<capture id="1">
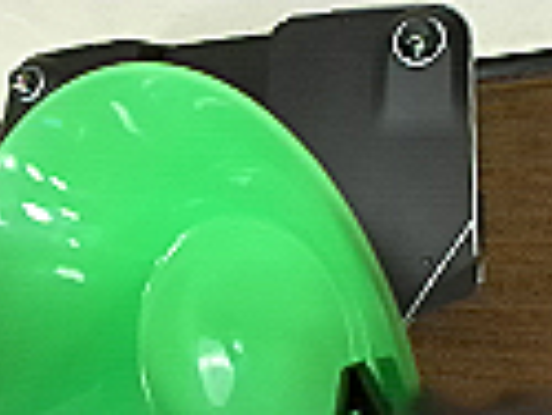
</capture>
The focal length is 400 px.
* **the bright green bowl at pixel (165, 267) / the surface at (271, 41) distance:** 0.363 m
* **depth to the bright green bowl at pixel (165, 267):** 0.194 m
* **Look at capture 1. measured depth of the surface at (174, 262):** 0.193 m
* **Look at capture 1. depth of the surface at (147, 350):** 0.193 m
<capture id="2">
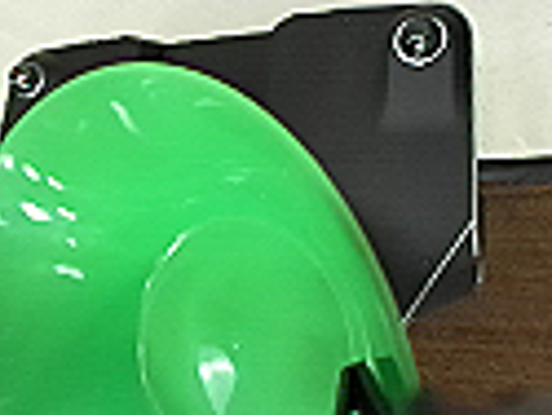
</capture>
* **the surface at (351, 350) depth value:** 0.151 m
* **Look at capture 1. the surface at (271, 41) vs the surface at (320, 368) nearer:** The surface at (320, 368)
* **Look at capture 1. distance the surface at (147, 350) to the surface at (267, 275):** 0.070 m
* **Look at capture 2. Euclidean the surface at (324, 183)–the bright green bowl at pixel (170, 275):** 0.100 m
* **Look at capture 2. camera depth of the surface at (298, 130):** 0.432 m
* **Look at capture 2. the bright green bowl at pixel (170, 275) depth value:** 0.194 m
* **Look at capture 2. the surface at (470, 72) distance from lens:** 0.388 m
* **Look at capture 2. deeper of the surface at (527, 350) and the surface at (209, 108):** The surface at (527, 350)
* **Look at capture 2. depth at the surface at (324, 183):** 0.130 m
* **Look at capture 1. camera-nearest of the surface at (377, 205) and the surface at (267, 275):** The surface at (267, 275)
